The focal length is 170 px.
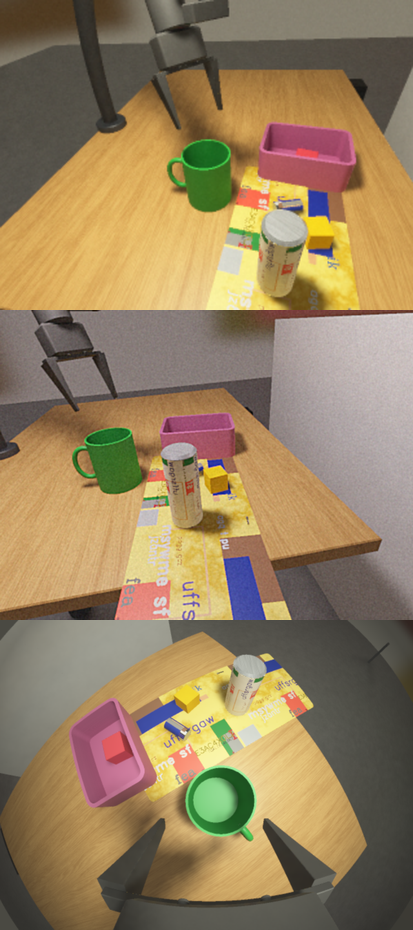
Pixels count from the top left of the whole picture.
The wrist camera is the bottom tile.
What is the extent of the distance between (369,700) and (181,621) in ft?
7.88

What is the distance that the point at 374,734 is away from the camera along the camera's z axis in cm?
116.4

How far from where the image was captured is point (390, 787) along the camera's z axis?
3.566ft

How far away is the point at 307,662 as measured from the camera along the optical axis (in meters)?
1.25

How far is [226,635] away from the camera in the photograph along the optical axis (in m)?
1.27

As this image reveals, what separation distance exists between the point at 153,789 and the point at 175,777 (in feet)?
0.16

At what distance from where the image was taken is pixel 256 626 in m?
1.31

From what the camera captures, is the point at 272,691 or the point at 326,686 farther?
the point at 326,686

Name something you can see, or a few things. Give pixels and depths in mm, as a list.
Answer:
- battery [178,729]: 310 mm
- mug [221,801]: 315 mm
- can [244,683]: 231 mm
- cube [117,748]: 282 mm
- bin [95,764]: 318 mm

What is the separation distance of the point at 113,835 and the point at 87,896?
21.4cm

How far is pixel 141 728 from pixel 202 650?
0.27 metres

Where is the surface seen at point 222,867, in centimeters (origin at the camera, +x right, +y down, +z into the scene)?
(3.3, 18.4, 30.1)

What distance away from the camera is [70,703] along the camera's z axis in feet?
1.72

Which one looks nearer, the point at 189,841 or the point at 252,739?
the point at 189,841

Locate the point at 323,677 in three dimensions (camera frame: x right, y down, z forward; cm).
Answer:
(118.8, -99.2, 123.1)

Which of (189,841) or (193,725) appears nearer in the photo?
(189,841)

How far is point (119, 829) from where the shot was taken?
30.8 cm

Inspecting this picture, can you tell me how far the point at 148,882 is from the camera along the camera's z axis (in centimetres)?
29.3
